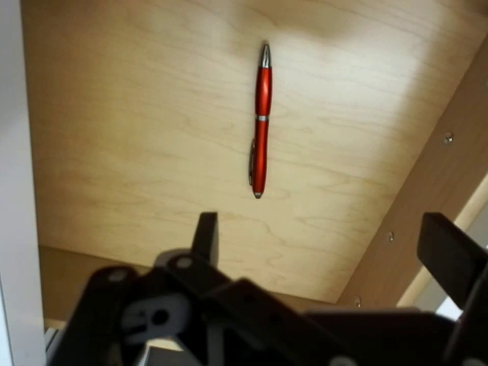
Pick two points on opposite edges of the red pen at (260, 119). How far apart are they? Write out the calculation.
True span ≈ 13.7 cm
Endpoints: (255, 197), (266, 42)
Span in the image = √((266 - 255)² + (197 - 42)²) = 155 px
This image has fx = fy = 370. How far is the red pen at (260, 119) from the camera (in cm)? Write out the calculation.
Distance = focal length · true span / span in the image = 370 · 13.7 / 155 = 32.7 cm
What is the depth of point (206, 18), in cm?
27.5
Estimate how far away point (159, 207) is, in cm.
36.9
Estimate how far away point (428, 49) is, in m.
0.28
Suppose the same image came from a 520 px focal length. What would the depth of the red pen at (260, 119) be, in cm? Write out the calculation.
Distance = focal length · true span / span in the image = 520 · 13.7 / 155 = 46.0 cm
